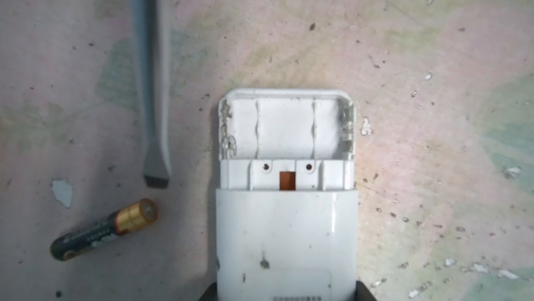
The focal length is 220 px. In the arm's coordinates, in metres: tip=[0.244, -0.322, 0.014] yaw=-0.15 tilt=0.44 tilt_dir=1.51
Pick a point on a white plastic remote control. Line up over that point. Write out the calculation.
White plastic remote control: at (285, 238)
Spot straight below the gripper: (282, 292)
Offset right in the image ≈ 0.001 m
Offset up in the image ≈ 0.025 m
Image right, in the arm's axes = (cos(yaw), sin(yaw)) = (cos(-0.15), sin(-0.15)) = (0.989, -0.149)
Image up, in the arm's axes = (-sin(yaw), cos(yaw)) = (0.149, 0.989)
Move = offset right · image right + offset up · image up = 0.001 · (0.989, -0.149) + 0.025 · (0.149, 0.989) = (0.005, 0.025) m
New position = tip + move = (0.244, -0.322) + (0.005, 0.025) = (0.249, -0.297) m
Length of the move = √(0.005² + 0.025²) = 0.025 m
Lined up to begin with (within 0.02 m)? 0.025 ≥ 0.02, so no
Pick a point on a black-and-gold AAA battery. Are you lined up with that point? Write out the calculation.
Black-and-gold AAA battery: at (103, 229)
Spot straight below the gripper: (282, 292)
Offset right in the image ≈ -0.075 m
Offset up in the image ≈ 0.025 m
Image right, in the arm's axes = (cos(yaw), sin(yaw)) = (cos(-0.15), sin(-0.15)) = (0.989, -0.149)
Image up, in the arm's axes = (-sin(yaw), cos(yaw)) = (0.149, 0.989)
Move = offset right · image right + offset up · image up = -0.075 · (0.989, -0.149) + 0.025 · (0.149, 0.989) = (-0.070, 0.036) m
New position = tip + move = (0.244, -0.322) + (-0.070, 0.036) = (0.174, -0.286) m
Length of the move = √((-0.070)² + 0.036²) = 0.079 m
Lined up (within 0.02 m)? 0.079 ≥ 0.02, so no
